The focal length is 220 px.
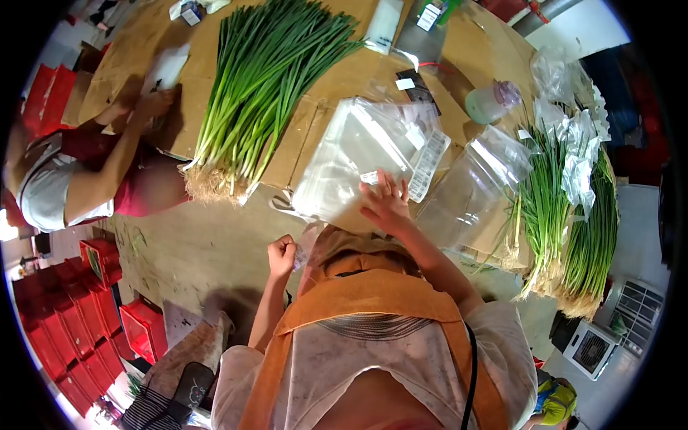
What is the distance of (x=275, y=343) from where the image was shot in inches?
8.95

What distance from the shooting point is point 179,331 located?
1.55 meters

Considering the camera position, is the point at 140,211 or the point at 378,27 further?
the point at 140,211

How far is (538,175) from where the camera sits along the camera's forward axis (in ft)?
1.79

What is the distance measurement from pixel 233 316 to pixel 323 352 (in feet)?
5.37

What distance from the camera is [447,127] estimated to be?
544 millimetres

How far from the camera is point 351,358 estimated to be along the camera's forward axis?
20.5cm

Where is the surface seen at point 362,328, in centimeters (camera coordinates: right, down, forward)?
(2.6, 13.2, 22.7)

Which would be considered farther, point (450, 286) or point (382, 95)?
point (382, 95)

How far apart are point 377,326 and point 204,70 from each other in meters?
0.76

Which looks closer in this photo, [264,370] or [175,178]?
[264,370]

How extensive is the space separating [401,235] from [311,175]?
250 mm

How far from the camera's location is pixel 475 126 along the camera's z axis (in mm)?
544

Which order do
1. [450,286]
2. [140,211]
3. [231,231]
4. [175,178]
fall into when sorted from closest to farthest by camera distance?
[450,286], [175,178], [140,211], [231,231]

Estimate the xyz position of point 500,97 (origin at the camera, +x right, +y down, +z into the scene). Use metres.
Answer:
(0.405, -0.291, 0.387)

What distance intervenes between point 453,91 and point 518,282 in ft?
2.47

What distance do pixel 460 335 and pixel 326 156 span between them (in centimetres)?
45.4

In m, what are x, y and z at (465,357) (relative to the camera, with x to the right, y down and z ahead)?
(0.134, 0.153, 0.168)

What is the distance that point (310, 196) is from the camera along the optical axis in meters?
0.53

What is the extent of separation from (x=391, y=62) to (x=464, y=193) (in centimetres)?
43.3

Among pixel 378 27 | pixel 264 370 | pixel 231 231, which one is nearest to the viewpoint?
pixel 264 370

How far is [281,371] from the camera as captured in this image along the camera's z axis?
7.49 inches

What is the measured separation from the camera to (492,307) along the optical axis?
26.3 cm
